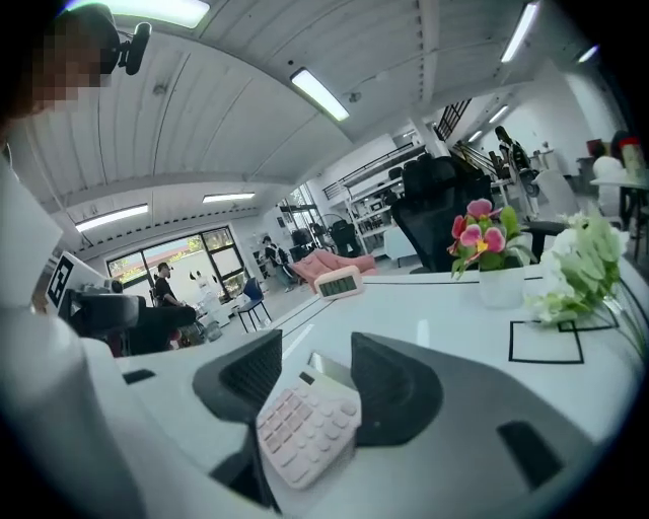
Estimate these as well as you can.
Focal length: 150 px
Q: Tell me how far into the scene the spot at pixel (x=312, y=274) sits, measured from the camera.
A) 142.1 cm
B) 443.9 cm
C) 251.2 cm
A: A)
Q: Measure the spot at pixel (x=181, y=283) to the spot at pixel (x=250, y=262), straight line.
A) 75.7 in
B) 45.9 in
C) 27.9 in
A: A)
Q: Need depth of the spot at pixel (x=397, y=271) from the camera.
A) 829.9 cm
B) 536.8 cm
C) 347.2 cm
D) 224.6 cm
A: D)
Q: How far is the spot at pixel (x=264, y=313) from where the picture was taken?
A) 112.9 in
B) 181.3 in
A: A)
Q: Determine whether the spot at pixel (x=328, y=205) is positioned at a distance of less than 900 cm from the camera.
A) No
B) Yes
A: B)
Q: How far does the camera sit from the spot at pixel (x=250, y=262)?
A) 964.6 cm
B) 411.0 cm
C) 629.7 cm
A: B)
